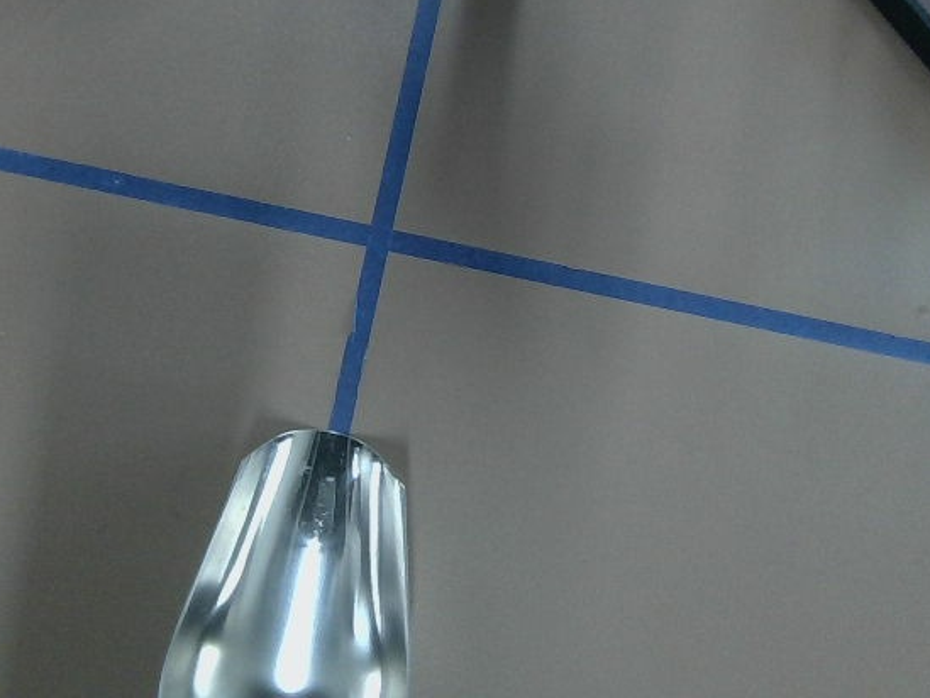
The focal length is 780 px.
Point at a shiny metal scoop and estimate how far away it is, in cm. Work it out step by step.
Position in the image: (295, 612)
Endpoints: (204, 564), (405, 564)
Apparent span = 405 - 204 = 201 px
Real span ~ 8.4 cm
Distance = focal length * real span / apparent span = 780 * 8.4 / 201 = 32.6 cm
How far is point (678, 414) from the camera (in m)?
0.361
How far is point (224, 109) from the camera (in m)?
0.349
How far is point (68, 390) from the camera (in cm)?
34.2
